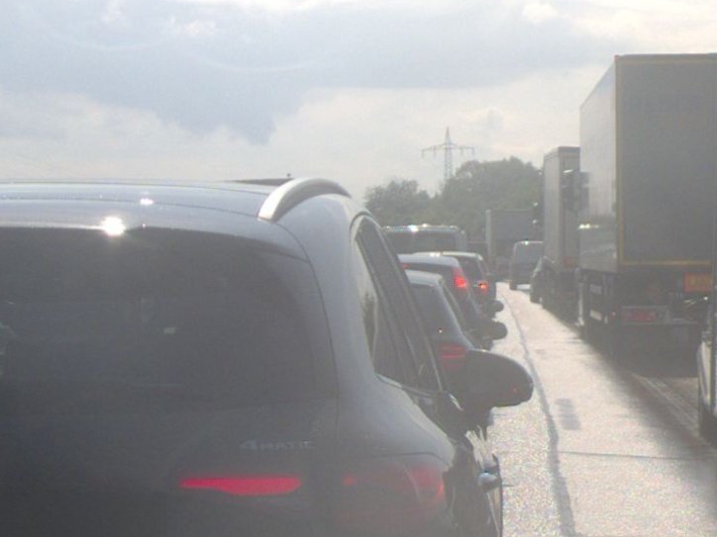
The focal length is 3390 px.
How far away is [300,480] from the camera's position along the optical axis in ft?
19.3

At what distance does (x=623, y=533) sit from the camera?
18035mm

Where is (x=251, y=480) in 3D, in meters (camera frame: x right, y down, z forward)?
(-0.19, 0.36, 5.84)

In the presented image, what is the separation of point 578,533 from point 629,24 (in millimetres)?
26984

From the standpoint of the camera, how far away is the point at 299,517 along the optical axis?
596 cm

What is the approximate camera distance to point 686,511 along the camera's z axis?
19.3 metres

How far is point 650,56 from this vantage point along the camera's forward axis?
4377 centimetres

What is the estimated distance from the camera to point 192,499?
5.82 meters

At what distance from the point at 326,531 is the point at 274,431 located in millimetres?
203

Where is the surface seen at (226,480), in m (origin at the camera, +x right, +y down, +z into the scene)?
(-0.22, 0.36, 5.77)

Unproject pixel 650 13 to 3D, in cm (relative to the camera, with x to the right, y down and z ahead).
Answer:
(378, -328, 4405)

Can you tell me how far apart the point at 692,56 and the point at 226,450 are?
38567 mm

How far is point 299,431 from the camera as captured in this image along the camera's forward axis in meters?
5.96

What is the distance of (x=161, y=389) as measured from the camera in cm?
686

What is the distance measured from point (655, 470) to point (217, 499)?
17.5 meters

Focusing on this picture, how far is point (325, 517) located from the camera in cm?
593
